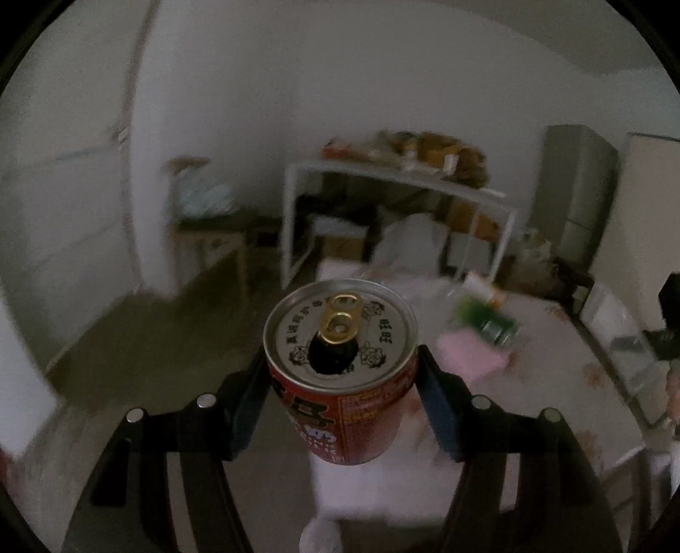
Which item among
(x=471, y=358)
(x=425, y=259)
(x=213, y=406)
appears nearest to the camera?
(x=213, y=406)

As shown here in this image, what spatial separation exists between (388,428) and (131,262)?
143.1 cm

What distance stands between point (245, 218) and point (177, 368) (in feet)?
2.166

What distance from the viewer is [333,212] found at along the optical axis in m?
1.220

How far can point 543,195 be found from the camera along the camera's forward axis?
1.674 m

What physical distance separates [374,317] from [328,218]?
1.164 m

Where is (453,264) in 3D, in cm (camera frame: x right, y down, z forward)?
(78.3, -15.2, 169.2)

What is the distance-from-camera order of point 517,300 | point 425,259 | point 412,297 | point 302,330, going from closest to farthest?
point 302,330, point 412,297, point 517,300, point 425,259

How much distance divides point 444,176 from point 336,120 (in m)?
1.173

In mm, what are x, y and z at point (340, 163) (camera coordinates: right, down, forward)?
(3, -511, 1011)

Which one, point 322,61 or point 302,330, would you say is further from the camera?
point 322,61

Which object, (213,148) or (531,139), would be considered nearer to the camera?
(213,148)

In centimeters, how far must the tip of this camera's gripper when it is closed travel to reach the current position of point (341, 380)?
5.3

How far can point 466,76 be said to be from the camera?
146.2 centimetres

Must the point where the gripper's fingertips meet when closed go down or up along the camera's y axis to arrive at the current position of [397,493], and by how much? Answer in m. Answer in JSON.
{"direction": "down", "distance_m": 0.146}

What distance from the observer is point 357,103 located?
1762mm

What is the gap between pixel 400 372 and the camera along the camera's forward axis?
8.1cm

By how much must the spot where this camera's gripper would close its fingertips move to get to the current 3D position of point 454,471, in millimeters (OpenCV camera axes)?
(110, 141, 58)

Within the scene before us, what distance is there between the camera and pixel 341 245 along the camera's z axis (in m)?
1.272

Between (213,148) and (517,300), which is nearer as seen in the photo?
(517,300)

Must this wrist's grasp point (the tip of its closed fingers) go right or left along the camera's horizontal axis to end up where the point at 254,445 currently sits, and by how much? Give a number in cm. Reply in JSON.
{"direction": "left", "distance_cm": 23.3}

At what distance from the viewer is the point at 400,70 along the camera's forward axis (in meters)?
1.565

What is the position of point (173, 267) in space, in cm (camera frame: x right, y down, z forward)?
(-76.5, -8.8, 103.6)

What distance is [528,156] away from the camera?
164.9 centimetres

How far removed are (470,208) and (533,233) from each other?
2.397 feet

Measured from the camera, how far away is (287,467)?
22.05 inches

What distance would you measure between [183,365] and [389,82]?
7.596ft
